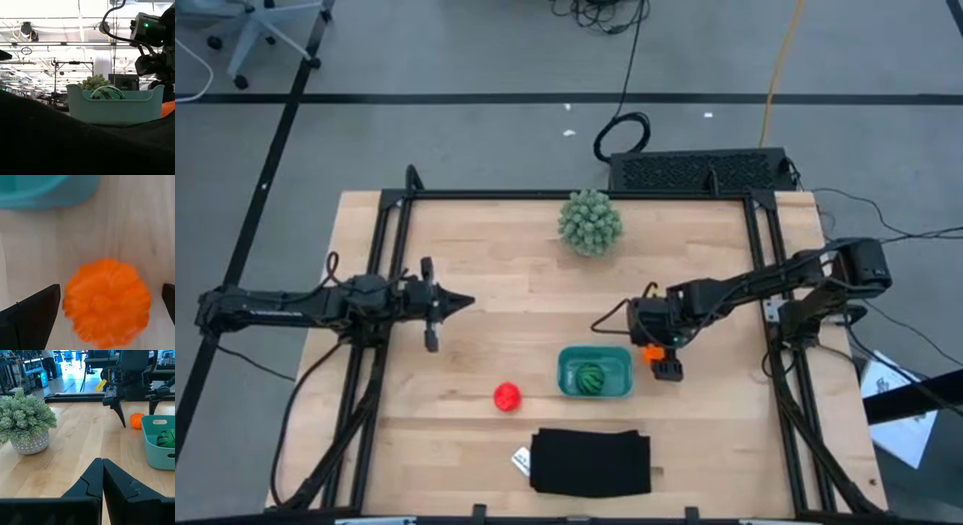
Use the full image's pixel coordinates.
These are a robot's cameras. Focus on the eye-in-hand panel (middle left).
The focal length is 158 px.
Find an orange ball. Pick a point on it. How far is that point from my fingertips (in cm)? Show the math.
Where the fingertips would meet: at (111, 289), depth ~ 10.9 cm
Orange ball: at (107, 302), depth ~ 8.3 cm
Ahead = object depth - fingertip depth = 8.3 - 10.9 = -2.6 cm
Right of the fingertips ~ -0.5 cm
Down from the fingertips ~ 0.2 cm
Total distance = sqrt(ahead**2 + right**2 + down**2) = sqrt((-2.6)**2 + (-0.5)**2 + 0.2**2) = 2.7 cm
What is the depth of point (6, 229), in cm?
11.8
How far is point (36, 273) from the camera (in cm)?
11.9
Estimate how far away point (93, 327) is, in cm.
8.3
